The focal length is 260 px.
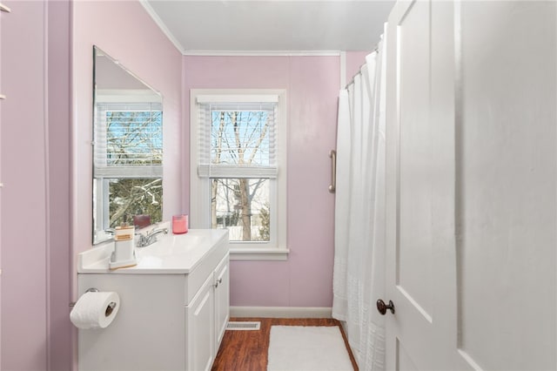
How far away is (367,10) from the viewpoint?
1798 mm

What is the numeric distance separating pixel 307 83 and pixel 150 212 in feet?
5.52

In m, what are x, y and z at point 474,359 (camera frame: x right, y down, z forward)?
(0.41, 0.36, 0.54)

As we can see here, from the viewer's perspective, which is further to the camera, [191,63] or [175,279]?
[191,63]

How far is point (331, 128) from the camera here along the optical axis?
2336 mm

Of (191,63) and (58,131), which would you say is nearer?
(58,131)

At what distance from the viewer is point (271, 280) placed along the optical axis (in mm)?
2365

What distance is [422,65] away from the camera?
2.42 ft

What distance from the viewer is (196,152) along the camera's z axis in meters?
2.37

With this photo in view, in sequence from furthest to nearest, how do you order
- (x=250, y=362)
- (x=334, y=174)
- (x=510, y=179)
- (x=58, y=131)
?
(x=334, y=174) > (x=250, y=362) > (x=58, y=131) > (x=510, y=179)

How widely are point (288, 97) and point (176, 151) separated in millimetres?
1094

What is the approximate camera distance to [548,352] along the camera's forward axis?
0.38m

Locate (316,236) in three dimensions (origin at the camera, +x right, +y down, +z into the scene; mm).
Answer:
(342, 460, 2354)

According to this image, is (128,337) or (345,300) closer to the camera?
(128,337)

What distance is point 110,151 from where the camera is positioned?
140 centimetres

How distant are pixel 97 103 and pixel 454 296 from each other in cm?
163

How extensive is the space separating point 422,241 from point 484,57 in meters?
0.47

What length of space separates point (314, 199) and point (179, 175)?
1.23 m

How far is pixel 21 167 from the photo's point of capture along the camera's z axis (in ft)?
3.33

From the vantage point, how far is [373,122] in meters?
1.48

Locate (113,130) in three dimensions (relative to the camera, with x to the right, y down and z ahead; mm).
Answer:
(-906, -303, 1429)

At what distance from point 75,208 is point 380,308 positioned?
52.3 inches

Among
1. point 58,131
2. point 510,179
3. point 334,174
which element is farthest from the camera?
point 334,174
